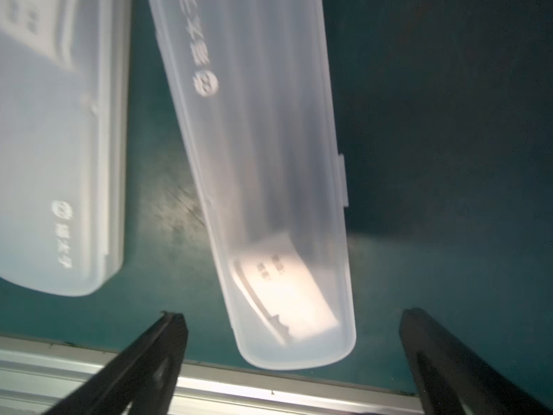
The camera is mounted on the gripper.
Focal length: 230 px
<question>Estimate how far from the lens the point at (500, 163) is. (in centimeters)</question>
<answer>12.5 cm or so.</answer>
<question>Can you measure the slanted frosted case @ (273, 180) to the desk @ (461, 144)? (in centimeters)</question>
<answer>It comes to 10.8 cm.</answer>
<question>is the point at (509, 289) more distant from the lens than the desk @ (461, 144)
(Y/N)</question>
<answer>Y.</answer>
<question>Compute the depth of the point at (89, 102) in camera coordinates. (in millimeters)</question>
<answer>129 mm or so.</answer>
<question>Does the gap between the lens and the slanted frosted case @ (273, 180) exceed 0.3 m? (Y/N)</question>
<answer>N.</answer>
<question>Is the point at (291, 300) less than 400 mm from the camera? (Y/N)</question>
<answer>Y.</answer>
